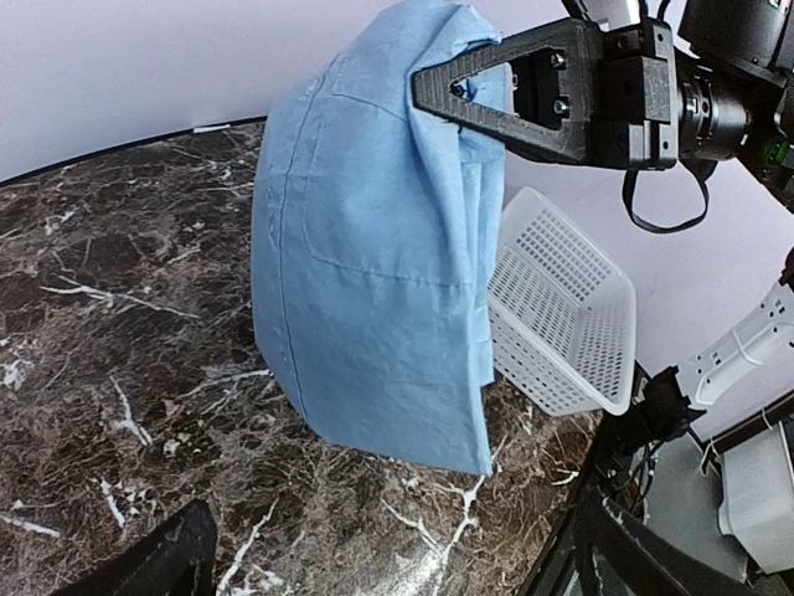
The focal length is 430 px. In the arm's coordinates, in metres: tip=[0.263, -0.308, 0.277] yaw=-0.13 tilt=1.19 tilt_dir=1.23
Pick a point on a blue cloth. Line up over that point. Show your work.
Blue cloth: pixel (379, 195)
Going straight down, the gripper lands at: (241, 573)
Error right in the picture ≈ -0.007 m, after correcting for the viewing angle (in raw pixels, the point is right of the landing spot)
Error up in the picture ≈ 0.123 m
Picture right, in the arm's axes = (cos(yaw), sin(yaw)) = (cos(-0.13), sin(-0.13)) = (0.992, -0.130)
Picture up, in the arm's axes = (-sin(yaw), cos(yaw)) = (0.130, 0.992)
Move = error right × picture right + error up × picture up = -0.007 × (0.992, -0.130) + 0.123 × (0.130, 0.992) = (0.009, 0.123) m
New position = tip + move = (0.263, -0.308) + (0.009, 0.123) = (0.272, -0.185) m
Distance to move = √(0.009² + 0.123²) = 0.123 m
Lined up already (within 0.02 m)? 0.123 ≥ 0.02, so no
